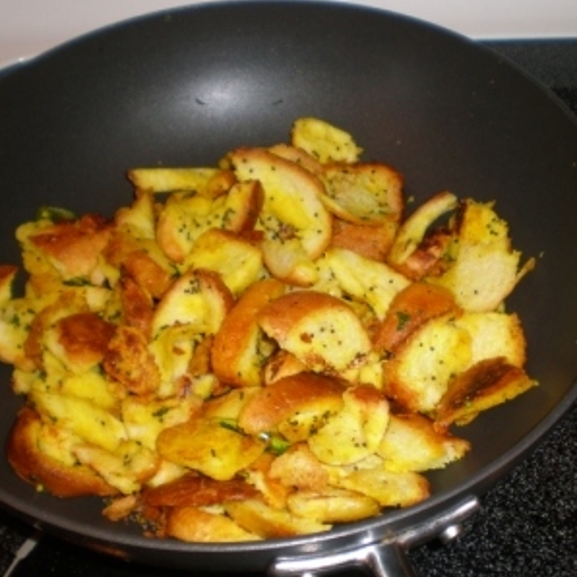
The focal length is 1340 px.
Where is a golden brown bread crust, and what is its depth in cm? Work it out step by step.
Position in the image: (198, 492)
Opposite edges: (142, 494), (254, 488)
Apparent span = √((254 - 142)² + (494 - 488)²) = 112 px
Physical span ≈ 5.0 cm
Depth = focal length × physical span / apparent span = 1340 × 5.0 / 112 = 59.8 cm
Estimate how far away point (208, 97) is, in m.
0.756
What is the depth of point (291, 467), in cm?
60.2
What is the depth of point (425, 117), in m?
0.733
